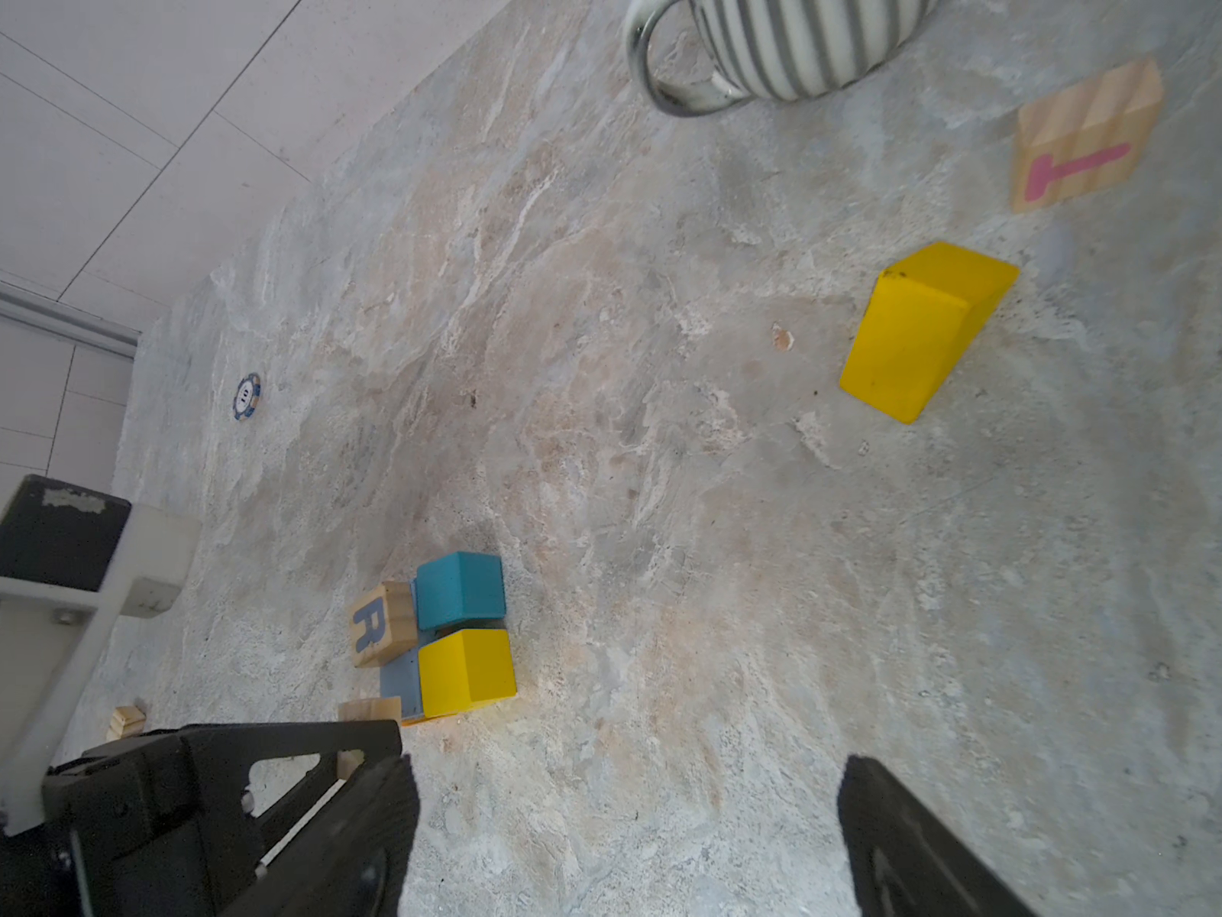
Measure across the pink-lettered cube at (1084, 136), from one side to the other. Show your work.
Physical span ≈ 3.3 cm
Edge pixels: (1066, 89), (1104, 188)
Span in the image = √((1104 − 1066)² + (188 − 89)²) = 106 px
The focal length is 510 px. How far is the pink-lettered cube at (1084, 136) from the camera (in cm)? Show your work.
Distance from the camera = focal length × physical span ÷ span in the image = 510 × 3.3 ÷ 106 = 15.9 cm
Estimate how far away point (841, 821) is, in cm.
9.2
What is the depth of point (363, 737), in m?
0.21
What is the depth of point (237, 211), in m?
0.52
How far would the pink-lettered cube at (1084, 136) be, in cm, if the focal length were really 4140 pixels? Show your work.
Distance from the camera = focal length × physical span ÷ span in the image = 4140 × 3.3 ÷ 106 = 128.9 cm
